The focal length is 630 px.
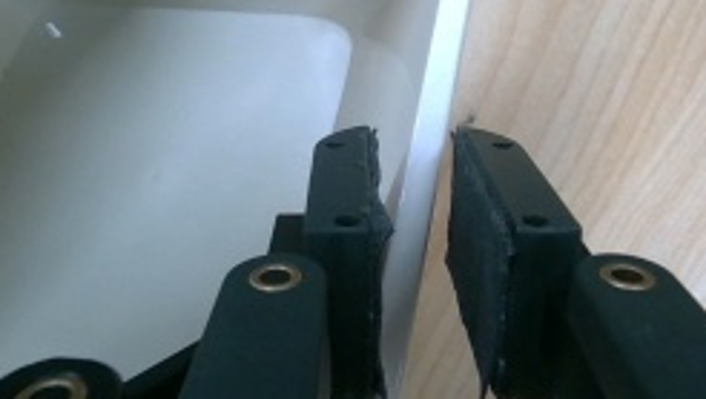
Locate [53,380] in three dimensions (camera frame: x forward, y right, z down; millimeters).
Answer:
(63, -30, 18)

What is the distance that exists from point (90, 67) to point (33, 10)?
0.033m

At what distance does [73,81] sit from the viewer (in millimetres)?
215

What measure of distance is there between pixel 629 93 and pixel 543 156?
34mm

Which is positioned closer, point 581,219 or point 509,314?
point 509,314

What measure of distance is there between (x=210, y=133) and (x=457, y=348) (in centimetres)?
10.2

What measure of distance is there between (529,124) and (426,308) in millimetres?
64

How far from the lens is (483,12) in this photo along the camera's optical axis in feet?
0.672

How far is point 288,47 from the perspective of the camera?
0.209m

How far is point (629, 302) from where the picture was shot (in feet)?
0.229

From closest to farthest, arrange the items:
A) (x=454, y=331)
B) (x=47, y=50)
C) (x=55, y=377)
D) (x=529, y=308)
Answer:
(x=55, y=377) < (x=529, y=308) < (x=454, y=331) < (x=47, y=50)

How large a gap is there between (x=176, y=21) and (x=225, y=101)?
0.040 m

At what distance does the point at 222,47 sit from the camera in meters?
0.212

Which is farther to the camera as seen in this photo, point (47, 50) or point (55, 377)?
point (47, 50)

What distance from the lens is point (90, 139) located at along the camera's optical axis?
0.673ft

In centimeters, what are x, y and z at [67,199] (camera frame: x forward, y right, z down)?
(19.8, -8.9, 0.0)

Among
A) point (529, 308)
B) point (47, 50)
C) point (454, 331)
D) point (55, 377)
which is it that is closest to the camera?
point (55, 377)

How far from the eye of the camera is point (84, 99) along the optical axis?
21.1 cm

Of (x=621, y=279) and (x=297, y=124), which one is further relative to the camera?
(x=297, y=124)

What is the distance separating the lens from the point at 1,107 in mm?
215

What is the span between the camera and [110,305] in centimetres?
18.2

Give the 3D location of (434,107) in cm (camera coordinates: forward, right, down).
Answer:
(10.4, 1.4, -1.5)

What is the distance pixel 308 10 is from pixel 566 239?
15.3 cm
